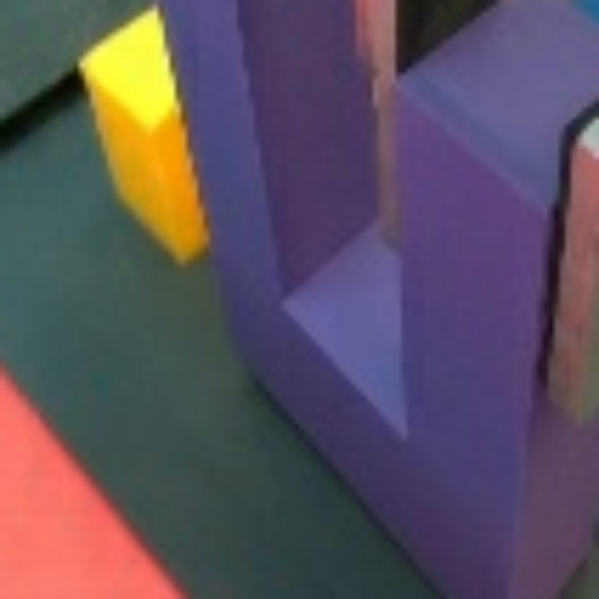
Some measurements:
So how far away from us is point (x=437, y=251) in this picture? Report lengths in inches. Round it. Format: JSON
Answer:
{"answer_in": 6}
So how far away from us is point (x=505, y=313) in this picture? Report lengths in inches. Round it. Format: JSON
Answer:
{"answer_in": 5}
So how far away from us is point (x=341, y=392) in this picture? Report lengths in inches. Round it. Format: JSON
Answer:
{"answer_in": 8}
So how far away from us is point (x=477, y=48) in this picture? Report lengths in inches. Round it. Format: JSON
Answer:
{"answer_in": 5}
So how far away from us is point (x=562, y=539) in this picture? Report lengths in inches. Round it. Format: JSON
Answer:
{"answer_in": 7}
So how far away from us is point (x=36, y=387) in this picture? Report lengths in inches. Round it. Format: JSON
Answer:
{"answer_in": 10}
